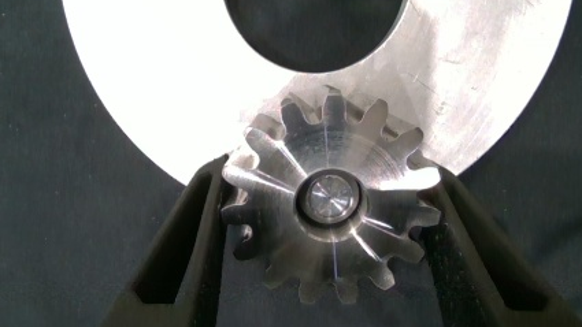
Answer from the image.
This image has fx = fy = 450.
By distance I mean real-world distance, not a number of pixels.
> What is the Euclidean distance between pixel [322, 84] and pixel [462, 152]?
around 47 mm
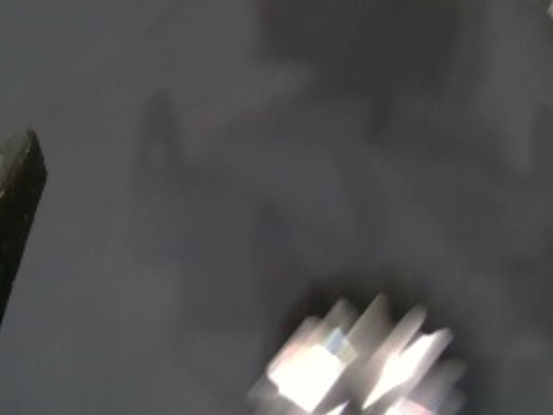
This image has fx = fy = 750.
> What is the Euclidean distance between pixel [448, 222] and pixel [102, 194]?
around 101 mm
